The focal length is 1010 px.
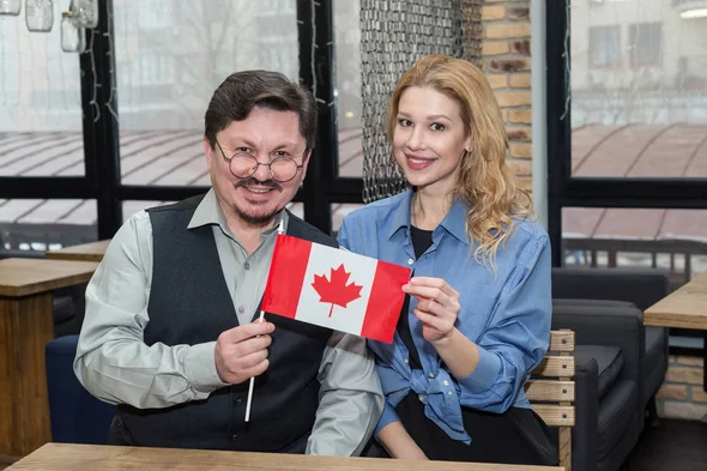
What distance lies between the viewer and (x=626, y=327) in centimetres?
418

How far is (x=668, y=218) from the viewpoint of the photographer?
16.4 ft

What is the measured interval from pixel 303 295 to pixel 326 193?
12.4 ft

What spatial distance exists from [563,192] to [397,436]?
3168 millimetres

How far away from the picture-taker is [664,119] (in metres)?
4.92

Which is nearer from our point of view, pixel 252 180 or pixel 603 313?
pixel 252 180

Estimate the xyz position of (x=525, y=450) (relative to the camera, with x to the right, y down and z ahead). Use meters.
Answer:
(0.38, 0.48, 2.25)

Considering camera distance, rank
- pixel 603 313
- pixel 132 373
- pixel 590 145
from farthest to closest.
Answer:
1. pixel 590 145
2. pixel 603 313
3. pixel 132 373

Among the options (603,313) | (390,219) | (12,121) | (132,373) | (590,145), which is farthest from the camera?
(12,121)

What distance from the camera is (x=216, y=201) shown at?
2082 millimetres

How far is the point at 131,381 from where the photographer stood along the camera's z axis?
189cm

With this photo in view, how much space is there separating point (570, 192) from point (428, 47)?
1238mm

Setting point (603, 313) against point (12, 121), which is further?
point (12, 121)

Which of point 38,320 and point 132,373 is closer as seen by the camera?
point 132,373

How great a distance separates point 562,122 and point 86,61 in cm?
286

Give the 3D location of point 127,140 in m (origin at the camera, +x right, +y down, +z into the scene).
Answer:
(-1.38, -0.58, 6.19)

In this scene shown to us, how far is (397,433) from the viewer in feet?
7.33

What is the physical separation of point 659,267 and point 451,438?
9.97ft

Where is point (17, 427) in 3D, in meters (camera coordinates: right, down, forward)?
(-1.44, 0.82, 4.32)

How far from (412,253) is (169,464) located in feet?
2.67

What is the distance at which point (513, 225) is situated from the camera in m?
2.24

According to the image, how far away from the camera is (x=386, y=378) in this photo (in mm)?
2287

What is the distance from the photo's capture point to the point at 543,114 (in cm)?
514
